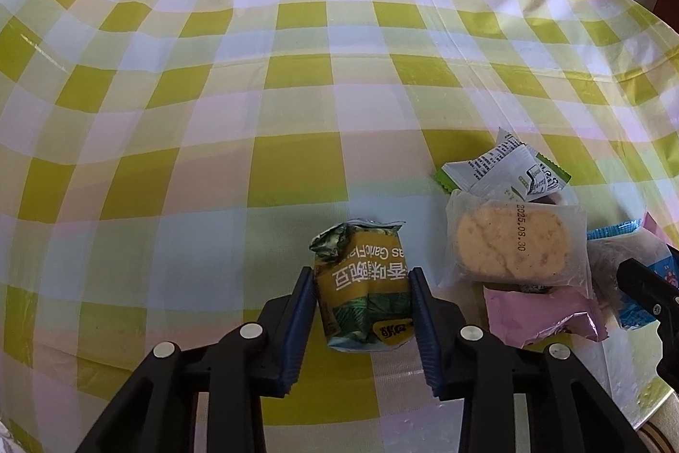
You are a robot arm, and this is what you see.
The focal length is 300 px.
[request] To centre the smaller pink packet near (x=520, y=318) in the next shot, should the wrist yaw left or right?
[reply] right
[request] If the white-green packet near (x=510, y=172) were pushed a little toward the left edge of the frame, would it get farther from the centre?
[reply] no
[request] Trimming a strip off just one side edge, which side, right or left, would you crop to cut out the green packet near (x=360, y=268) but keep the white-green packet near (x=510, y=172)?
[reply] left
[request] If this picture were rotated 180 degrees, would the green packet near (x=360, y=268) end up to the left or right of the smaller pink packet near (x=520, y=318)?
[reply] right
